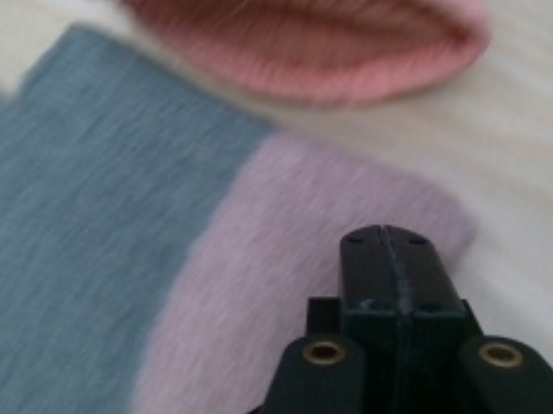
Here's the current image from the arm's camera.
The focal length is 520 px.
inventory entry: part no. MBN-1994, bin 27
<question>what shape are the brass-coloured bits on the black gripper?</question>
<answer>they're round, like little rings.</answer>
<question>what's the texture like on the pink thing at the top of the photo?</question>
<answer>it looks soft and knitted, with fine ribbed lines.</answer>
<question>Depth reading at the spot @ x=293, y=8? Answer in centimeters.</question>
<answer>13.7cm.</answer>
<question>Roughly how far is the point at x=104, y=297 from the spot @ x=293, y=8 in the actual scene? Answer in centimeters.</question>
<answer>8.7cm.</answer>
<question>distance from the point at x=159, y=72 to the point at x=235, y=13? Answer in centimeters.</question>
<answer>3.0cm.</answer>
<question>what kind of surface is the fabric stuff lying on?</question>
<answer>it's lying on a pale surface that looks like light wood.</answer>
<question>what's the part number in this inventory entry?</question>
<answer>the part number is MBN-1994.</answer>
